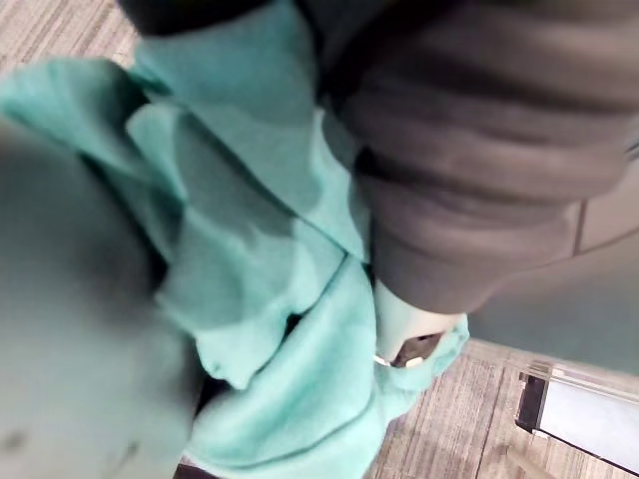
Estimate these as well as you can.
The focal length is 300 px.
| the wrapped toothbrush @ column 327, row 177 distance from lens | Not in this picture |
| the teal garment @ column 251, row 250 depth (from camera) | 0.067 m |
| straight-line distance the surface at column 179, row 166 to the surface at column 315, row 51 | 0.035 m |
